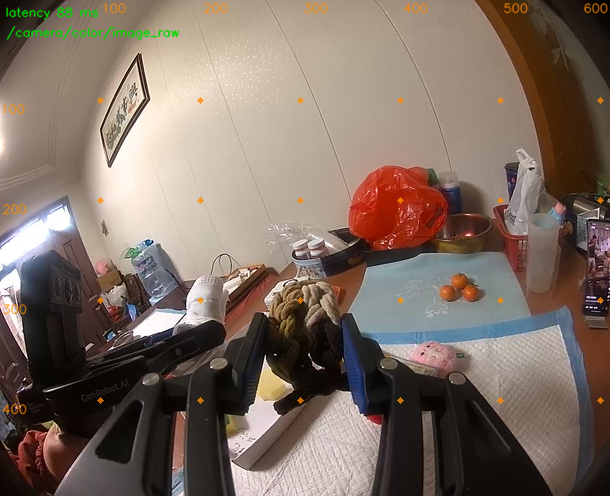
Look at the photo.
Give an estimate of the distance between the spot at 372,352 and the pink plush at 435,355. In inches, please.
10.2
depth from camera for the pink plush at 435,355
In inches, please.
10.6
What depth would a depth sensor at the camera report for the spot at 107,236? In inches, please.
93.2
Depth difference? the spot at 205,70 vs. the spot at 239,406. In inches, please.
29.3
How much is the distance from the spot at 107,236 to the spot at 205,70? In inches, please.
108.3
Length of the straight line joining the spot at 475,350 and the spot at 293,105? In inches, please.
36.4
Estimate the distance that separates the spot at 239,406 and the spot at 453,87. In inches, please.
35.0
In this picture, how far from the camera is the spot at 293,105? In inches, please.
29.9
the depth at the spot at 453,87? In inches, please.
19.2
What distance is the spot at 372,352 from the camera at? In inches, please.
3.4
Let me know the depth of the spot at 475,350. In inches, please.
10.8
